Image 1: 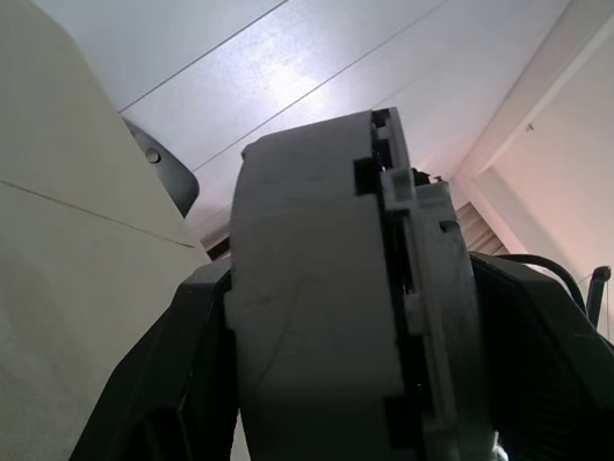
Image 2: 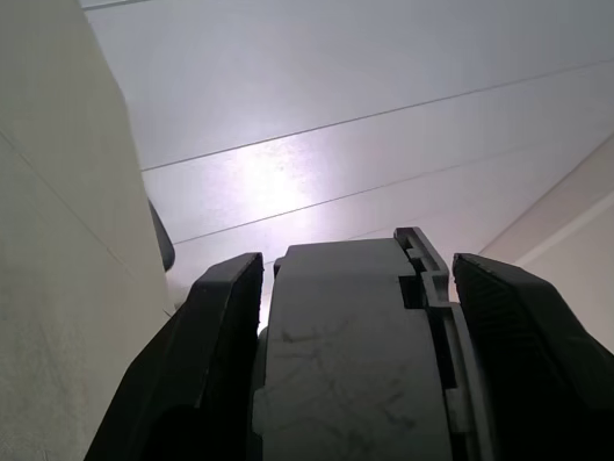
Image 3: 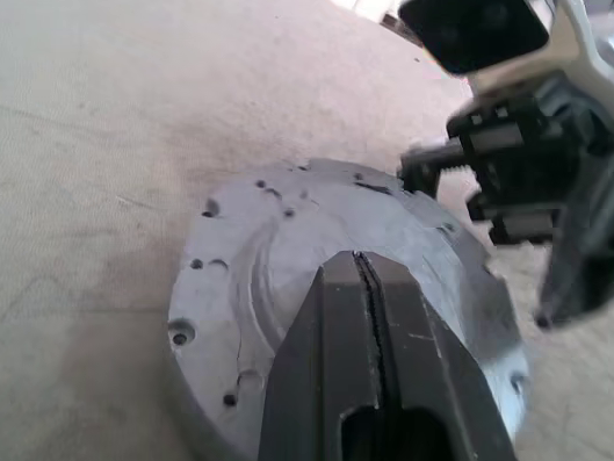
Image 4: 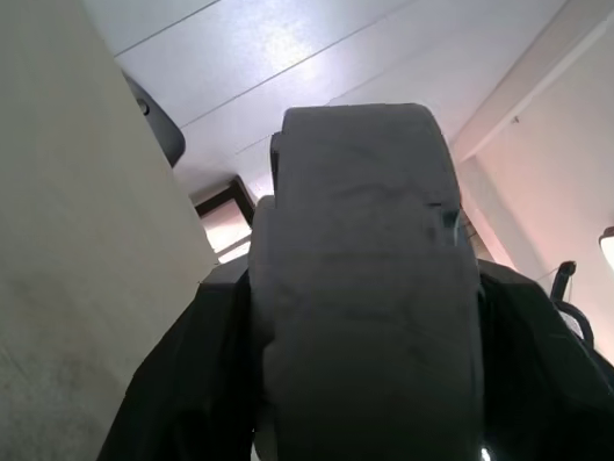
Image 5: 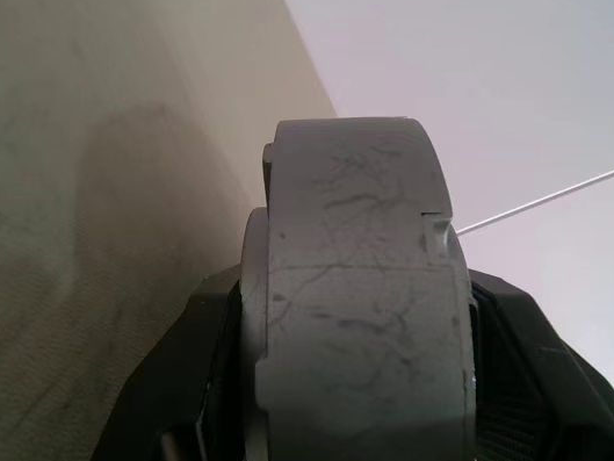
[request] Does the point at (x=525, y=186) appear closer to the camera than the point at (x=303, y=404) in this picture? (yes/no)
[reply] No.
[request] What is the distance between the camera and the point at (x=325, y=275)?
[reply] Approximately 2.7 inches.
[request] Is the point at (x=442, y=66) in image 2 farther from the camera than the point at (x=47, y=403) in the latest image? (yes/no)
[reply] Yes.
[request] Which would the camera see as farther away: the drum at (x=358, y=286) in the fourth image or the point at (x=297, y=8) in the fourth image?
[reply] The point at (x=297, y=8) in the fourth image.
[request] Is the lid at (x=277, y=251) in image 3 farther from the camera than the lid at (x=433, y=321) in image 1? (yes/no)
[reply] Yes.
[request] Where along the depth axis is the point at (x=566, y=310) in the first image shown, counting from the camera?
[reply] Approximately 2.6 inches.
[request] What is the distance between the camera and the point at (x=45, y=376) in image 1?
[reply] Approximately 7.3 inches.
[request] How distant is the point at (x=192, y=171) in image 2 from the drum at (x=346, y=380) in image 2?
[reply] Approximately 38.0 inches.
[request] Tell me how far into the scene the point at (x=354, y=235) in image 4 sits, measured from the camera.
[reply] Approximately 3.0 inches.
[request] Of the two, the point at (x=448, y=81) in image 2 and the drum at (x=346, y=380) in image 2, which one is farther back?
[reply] The point at (x=448, y=81) in image 2.
